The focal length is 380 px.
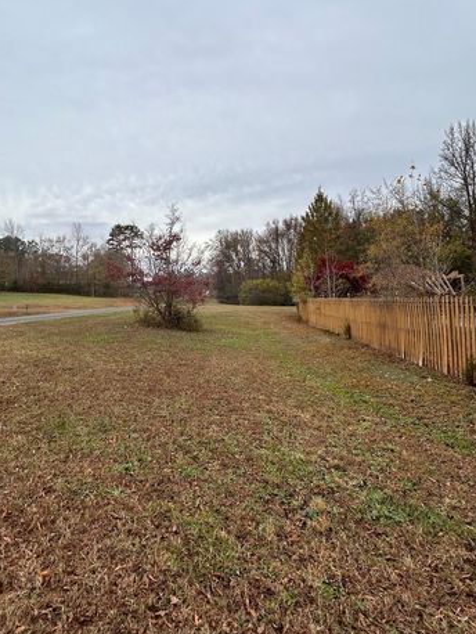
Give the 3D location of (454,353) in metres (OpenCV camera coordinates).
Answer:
(3.48, 0.58, 6.42)

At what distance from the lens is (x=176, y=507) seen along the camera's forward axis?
2715 mm

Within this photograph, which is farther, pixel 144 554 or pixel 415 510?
pixel 415 510

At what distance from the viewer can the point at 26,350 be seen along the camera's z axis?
8193mm

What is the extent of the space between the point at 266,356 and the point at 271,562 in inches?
264

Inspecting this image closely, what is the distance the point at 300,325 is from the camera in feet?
59.5

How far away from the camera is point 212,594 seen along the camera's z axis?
197 centimetres

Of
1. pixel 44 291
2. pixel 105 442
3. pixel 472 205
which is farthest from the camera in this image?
pixel 44 291

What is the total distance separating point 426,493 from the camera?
118 inches

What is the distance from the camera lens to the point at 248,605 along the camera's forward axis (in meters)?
1.92

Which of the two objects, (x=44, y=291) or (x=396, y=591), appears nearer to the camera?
(x=396, y=591)

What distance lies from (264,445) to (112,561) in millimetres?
1923

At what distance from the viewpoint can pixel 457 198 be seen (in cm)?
2305

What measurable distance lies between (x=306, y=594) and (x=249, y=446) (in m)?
1.80

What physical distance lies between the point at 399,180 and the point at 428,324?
47.1ft

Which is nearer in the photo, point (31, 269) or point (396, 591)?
point (396, 591)

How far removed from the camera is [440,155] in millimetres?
23037

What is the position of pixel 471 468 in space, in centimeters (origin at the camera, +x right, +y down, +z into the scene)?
(198, 129, 343)

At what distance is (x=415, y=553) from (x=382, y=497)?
604 millimetres

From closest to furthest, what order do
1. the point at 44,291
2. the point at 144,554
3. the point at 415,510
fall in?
1. the point at 144,554
2. the point at 415,510
3. the point at 44,291

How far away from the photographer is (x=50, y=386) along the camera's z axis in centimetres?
547

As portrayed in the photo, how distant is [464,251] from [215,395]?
62.1ft

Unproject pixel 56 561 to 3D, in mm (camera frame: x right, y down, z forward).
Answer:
(-1032, 1375, 2134)
